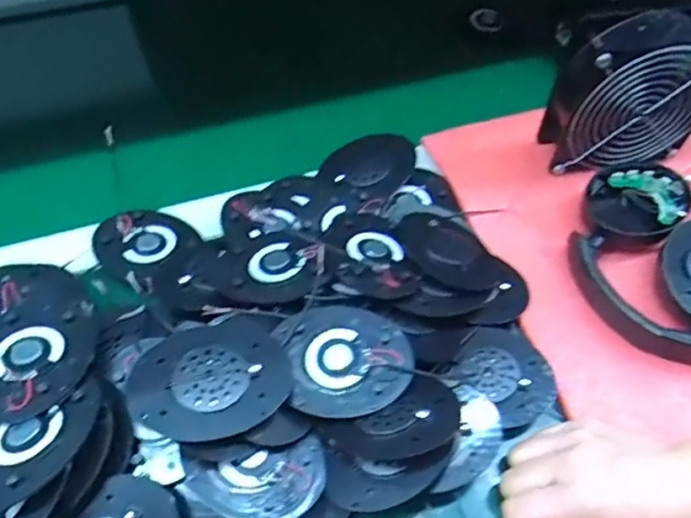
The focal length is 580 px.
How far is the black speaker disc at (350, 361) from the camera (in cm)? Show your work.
Edge pixels: (287, 357), (415, 358)
Physical size ≈ 7.6 cm
Apparent size = sqrt((415 - 287)^2 + (358 - 357)^2) = 128 px
Depth = focal length * physical size / apparent size = 580 * 7.6 / 128 = 34.4 cm
